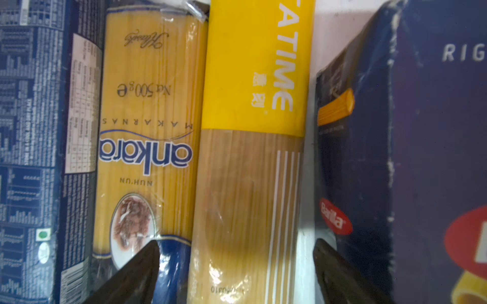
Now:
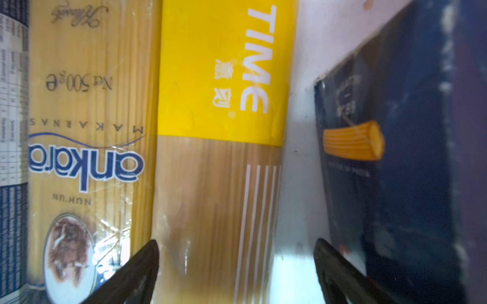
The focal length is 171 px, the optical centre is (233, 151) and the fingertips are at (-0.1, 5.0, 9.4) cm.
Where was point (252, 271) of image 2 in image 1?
[282, 238]
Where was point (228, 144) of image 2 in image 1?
[262, 134]
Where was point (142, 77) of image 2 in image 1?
[192, 85]
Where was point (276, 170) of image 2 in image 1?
[300, 156]
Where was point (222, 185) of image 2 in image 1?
[258, 167]
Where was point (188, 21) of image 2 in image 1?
[232, 44]
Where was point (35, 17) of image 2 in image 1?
[110, 41]
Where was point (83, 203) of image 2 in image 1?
[146, 184]
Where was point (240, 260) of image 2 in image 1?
[273, 228]
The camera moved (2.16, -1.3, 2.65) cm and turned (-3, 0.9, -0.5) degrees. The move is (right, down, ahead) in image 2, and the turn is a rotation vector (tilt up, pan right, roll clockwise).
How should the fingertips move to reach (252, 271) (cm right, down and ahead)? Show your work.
In image 1: (282, 238)
Lens distortion: small
Corrected for the turn = (282, 238) rotated by (3, -0.9, 0.5) degrees = (277, 227)
Disparity in y = 227 - 271 = -44 px
Pixels from centre = 227 - 151 = 76 px
Depth = (focal length · move down - pixels from centre · move ahead) / disparity = (171 · (-1.3) - 76 · 2.65) / (-44) = (-222.3 - 201.4) / (-44) = -423.7 / (-44) = 9.6 cm
Right of the camera ≈ 1.0 cm
Down from the camera ≈ 6.4 cm
Offset = (right, down, depth) - fingertips = (1.0, 6.4, 9.6) - (-0.1, 5.0, 9.4) = (1.1, 1.4, 0.2) cm
Between the fingers? maybe
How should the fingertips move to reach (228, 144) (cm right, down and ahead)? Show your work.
In image 1: (262, 134)
Lens distortion: small
Corrected for the turn = (262, 134) rotated by (3, -0.9, 0.5) degrees = (260, 125)
Disparity in x = 260 - 228 = 32 px
Pixels from centre = 260 - 233 = 27 px
Depth = (focal length · move right - pixels from centre · move ahead) / disparity = (171 · 2.16 - 27 · 2.65) / 32 = (369.36 - 71.55) / 32 = 297.81 / 32 = 9.3 cm
Right of the camera = (x - centre x) · depth / focal length = (228 - 233) · 9.3 / 171 = -0.3 cm
Down from the camera = (y - centre y) · depth / focal length = (144 - 151) · 9.3 / 171 = -0.4 cm
Offset = (right, down, depth) - fingertips = (-0.3, -0.4, 9.3) - (-0.1, 5.0, 9.4) = (-0.2, -5.4, -0.1) cm
Between the fingers? no
